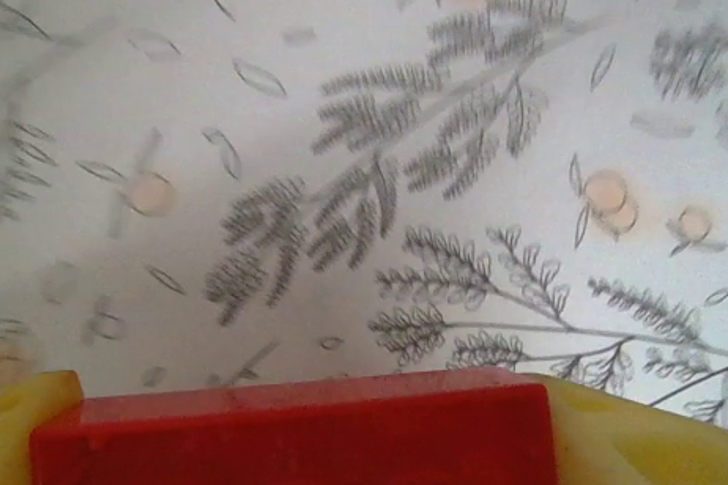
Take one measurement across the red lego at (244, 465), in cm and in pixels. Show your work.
Physical span ≈ 6.1 cm
Edge pixels: (33, 465), (553, 465)
Span in the image = 553 − 33 = 520 px
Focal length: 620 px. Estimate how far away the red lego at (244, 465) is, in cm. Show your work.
Distance = focal length × physical span / span in the image = 620 × 6.1 / 520 = 7.3 cm
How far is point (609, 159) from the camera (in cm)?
13.6
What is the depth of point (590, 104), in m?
0.139
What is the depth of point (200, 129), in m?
0.134
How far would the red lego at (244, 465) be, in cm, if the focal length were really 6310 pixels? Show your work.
Distance = focal length × physical span / span in the image = 6310 × 6.1 / 520 = 74.0 cm
